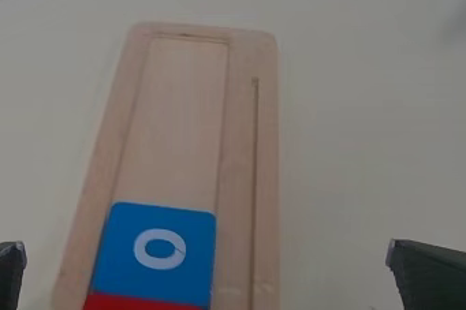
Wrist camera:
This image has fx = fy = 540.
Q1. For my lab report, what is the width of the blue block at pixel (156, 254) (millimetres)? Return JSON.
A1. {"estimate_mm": 30}

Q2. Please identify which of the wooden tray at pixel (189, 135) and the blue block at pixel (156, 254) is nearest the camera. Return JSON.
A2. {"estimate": "blue block"}

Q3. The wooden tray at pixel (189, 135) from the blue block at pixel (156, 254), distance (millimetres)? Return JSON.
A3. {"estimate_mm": 59}

